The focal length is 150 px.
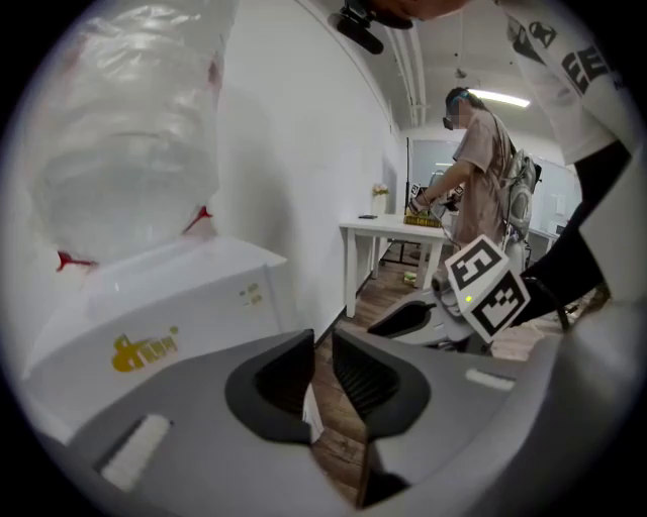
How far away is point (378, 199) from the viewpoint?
1.394 metres

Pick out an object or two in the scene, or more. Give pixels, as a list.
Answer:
- yellow logo (143, 352)
- water dispenser (203, 304)

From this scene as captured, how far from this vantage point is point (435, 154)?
8.271 ft

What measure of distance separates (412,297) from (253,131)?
1.866 feet

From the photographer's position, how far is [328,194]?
74.1 centimetres

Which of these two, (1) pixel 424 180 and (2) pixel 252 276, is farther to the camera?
(1) pixel 424 180

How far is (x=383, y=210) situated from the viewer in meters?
1.446

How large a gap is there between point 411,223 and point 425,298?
2.597 ft

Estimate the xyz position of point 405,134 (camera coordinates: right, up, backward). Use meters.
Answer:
(1.822, 2.786, -2.659)

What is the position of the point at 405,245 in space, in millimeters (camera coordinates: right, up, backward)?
(1620, 234, -2858)

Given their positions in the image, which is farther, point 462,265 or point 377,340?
point 462,265

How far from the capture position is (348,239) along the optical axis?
0.933 metres

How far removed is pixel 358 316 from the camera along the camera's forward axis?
3.806 ft

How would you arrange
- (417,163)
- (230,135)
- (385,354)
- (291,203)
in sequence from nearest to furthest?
(385,354), (230,135), (291,203), (417,163)

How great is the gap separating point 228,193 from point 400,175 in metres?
3.513

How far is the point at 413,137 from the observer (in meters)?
2.611

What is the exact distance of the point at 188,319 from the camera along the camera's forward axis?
0.274ft

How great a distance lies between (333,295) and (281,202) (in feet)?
2.202
